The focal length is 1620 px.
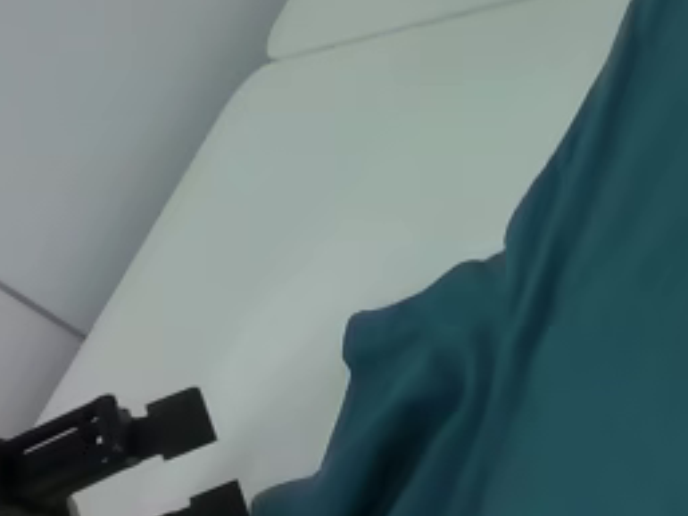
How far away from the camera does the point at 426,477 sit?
1.690 feet

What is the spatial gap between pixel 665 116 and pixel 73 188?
44.1 cm

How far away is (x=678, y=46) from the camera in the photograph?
54.9 centimetres

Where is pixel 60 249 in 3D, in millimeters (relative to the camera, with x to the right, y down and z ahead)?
(-153, -5, 892)

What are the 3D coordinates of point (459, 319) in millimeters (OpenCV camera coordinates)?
(39, 21, 549)

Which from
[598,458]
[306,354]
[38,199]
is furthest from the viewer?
[38,199]

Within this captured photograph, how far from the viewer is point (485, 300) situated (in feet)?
1.78

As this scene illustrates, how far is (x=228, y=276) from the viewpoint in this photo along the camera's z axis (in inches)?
29.94

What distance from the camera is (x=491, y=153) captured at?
0.62 m

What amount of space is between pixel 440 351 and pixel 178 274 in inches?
11.59

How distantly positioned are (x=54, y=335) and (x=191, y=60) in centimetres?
17.0

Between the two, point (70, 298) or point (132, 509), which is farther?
point (70, 298)

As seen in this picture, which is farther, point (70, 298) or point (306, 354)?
point (70, 298)

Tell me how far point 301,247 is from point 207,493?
149mm

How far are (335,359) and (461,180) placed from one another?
84mm

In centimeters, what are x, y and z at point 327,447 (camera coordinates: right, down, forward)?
(-0.6, 6.9, 59.8)

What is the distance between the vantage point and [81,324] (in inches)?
35.57

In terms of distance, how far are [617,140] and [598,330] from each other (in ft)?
0.27

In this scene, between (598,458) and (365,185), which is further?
(365,185)

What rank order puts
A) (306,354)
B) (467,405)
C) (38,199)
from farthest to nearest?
(38,199) > (306,354) > (467,405)

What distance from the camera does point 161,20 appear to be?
910 millimetres

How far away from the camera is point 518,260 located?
1.766ft

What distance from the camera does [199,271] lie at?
0.79m
